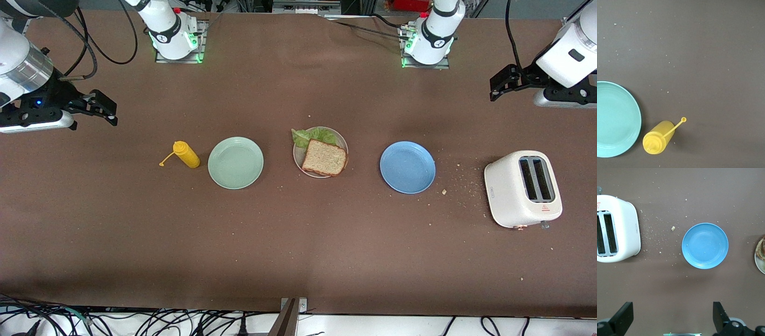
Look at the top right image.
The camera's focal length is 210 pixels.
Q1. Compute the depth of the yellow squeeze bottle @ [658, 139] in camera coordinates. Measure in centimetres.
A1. 41.3 centimetres

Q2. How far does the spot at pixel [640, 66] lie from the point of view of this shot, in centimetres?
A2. 57.2 centimetres

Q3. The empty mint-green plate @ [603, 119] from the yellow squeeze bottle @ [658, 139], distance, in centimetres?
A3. 23.1 centimetres

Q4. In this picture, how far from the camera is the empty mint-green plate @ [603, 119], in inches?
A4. 22.7 inches

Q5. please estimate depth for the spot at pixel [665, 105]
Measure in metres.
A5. 0.564 metres

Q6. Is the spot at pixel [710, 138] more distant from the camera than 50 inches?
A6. no

